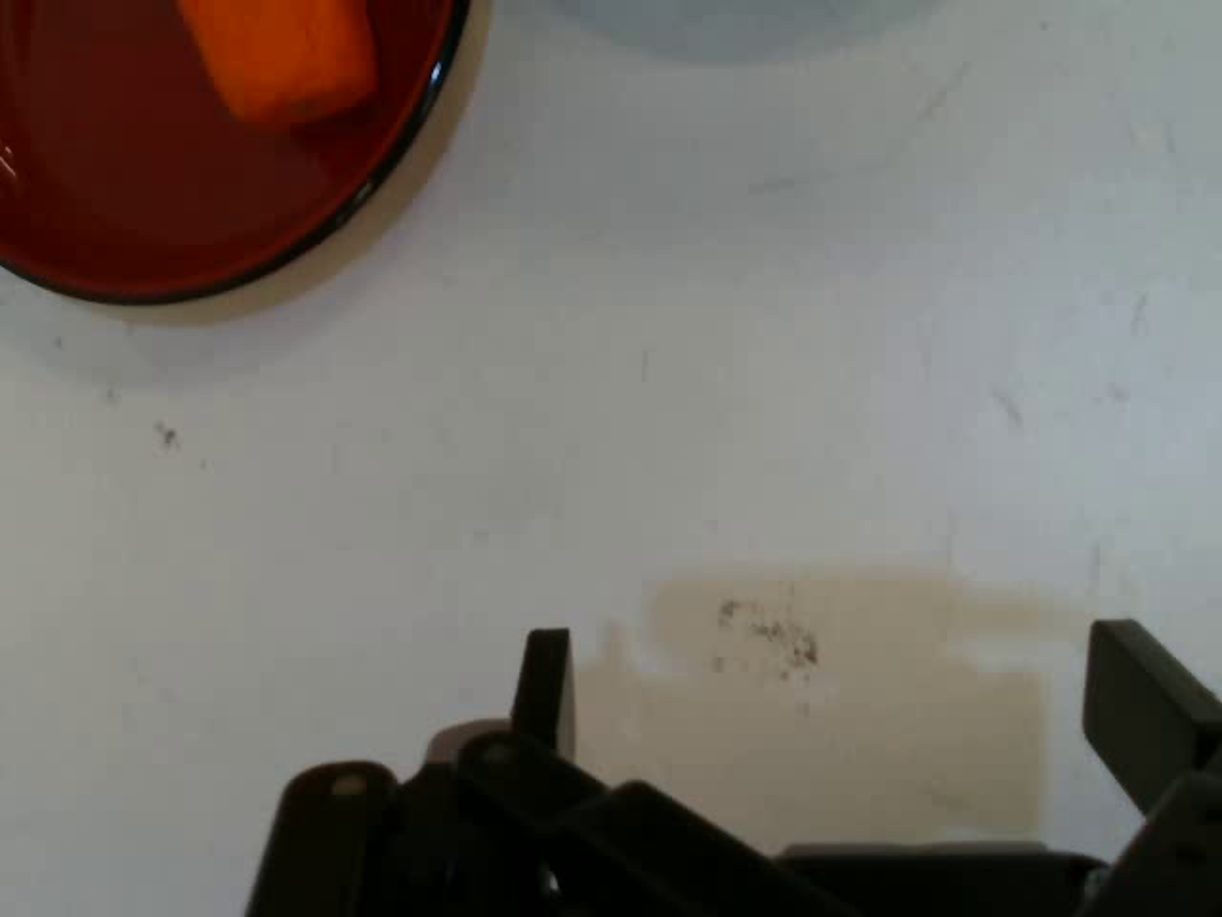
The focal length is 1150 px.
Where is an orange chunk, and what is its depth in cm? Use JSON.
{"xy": [277, 46], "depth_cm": 37.0}
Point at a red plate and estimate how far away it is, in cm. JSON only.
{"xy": [115, 213], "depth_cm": 43.6}
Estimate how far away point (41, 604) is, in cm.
45.5
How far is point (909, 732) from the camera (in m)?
0.369
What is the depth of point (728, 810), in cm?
38.4
